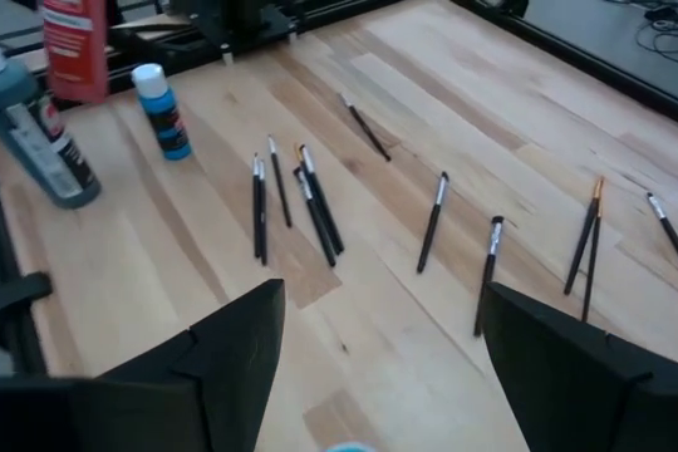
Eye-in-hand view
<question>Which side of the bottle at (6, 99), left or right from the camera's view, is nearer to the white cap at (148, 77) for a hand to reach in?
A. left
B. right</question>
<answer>B</answer>
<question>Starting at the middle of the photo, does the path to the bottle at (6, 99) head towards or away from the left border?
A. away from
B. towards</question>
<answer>B</answer>
